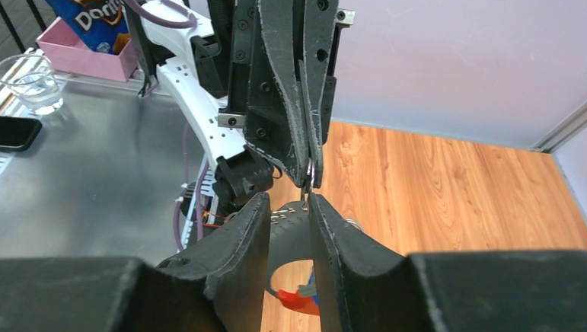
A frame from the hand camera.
Which of these two is further from the camera: point (489, 39), point (340, 103)? Answer in a sentence.
I'd go with point (340, 103).
How far away does point (264, 33) sit from the point where this was shot in meters? Roughly is fine. Tell me briefly.
Somewhere near 0.19 meters.
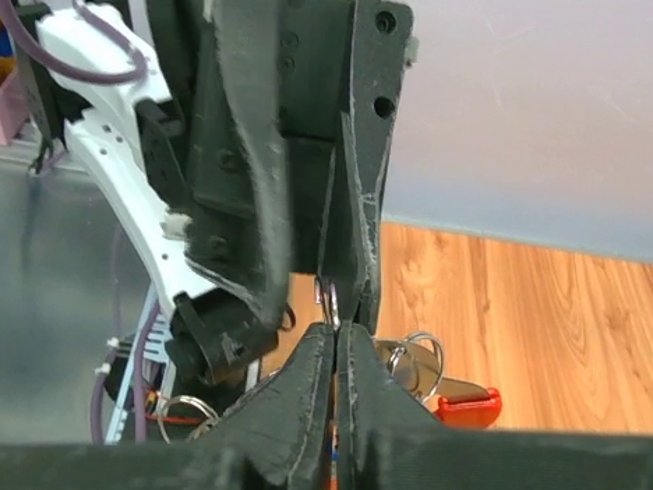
Which of these two is further from the camera: point (316, 404), point (336, 52)? Answer in a sentence.
I'd go with point (336, 52).
How far away does point (554, 291) sit from the point where this was shot in meters? Roughly is fine. Tell me briefly.
Somewhere near 0.75 meters.
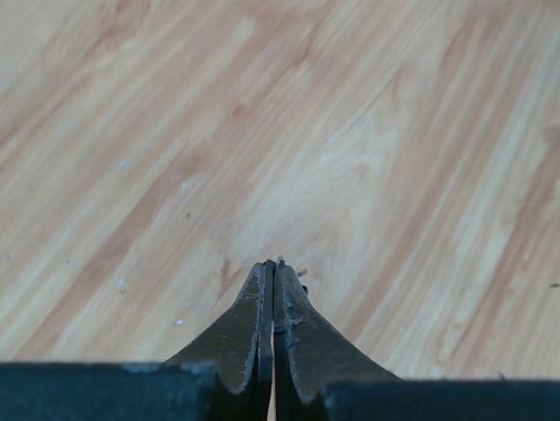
Which of these two is further from the camera: point (451, 312), point (235, 312)? Answer in a sentence.
I'd go with point (451, 312).
How far away does point (556, 144) sit from the point where this was shot in meters? Roughly is fine. Tell me briefly.
Somewhere near 0.33 meters.
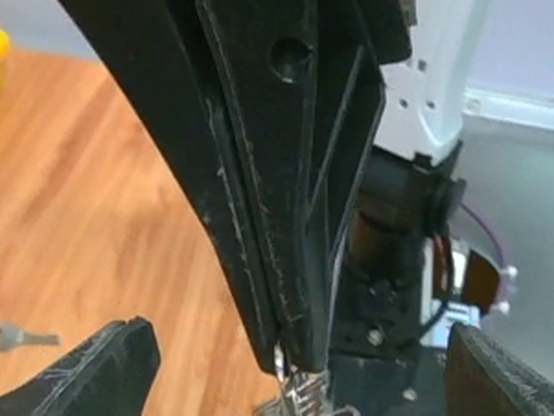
Which of these two is further from the camera: point (168, 323), point (352, 23)? Answer in a sentence.
I'd go with point (168, 323).
How far away does point (37, 332) sit from the point where this was shot in meters? Roughly is fine. Tell me briefly.
Somewhere near 0.60 meters.
